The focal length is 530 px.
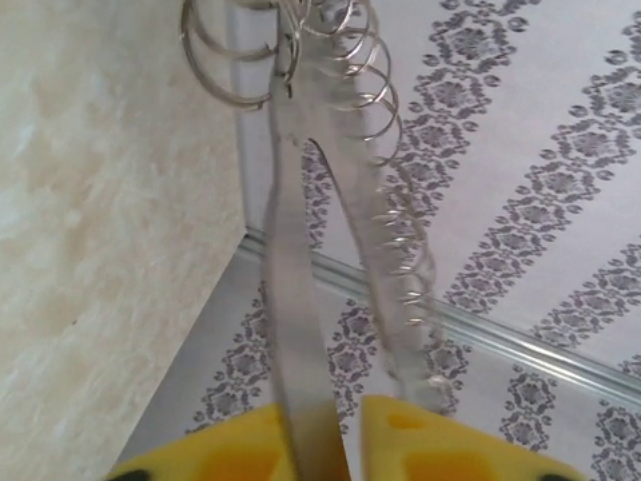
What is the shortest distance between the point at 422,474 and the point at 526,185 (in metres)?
0.514

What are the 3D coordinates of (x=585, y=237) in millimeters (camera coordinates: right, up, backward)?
(293, 4, -568)

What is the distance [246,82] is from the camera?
554 millimetres

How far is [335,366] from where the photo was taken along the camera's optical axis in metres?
0.777

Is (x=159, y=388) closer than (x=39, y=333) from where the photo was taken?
No

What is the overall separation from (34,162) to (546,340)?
722 millimetres

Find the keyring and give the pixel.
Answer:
(285, 302)

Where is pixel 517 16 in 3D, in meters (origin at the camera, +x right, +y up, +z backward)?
(0.153, 0.173, -0.394)

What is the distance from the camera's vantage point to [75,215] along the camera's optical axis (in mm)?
352

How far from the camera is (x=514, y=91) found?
17.76 inches

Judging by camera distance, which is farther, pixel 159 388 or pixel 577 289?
pixel 159 388

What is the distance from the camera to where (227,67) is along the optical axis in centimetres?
48.4

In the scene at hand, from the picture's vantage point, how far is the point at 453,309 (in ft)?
2.639

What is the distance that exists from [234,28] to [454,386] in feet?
1.888

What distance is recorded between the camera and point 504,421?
754 mm

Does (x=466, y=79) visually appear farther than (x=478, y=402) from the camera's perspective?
No

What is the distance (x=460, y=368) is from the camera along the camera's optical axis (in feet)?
2.584

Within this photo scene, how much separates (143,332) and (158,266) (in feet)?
0.256
